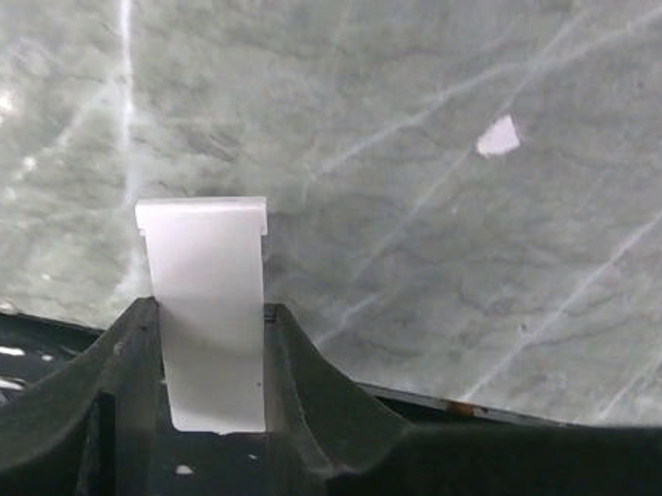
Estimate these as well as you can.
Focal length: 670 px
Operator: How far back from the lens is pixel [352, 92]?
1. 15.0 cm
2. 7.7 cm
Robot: 1
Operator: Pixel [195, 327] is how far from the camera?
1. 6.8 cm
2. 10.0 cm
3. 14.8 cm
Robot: 3
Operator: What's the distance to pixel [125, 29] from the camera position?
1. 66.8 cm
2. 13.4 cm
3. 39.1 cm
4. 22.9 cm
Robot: 2
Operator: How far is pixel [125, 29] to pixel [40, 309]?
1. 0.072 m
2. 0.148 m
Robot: 1
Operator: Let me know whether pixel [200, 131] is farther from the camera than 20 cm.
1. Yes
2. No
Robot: 2
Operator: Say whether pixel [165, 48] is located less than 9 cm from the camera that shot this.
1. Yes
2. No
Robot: 2
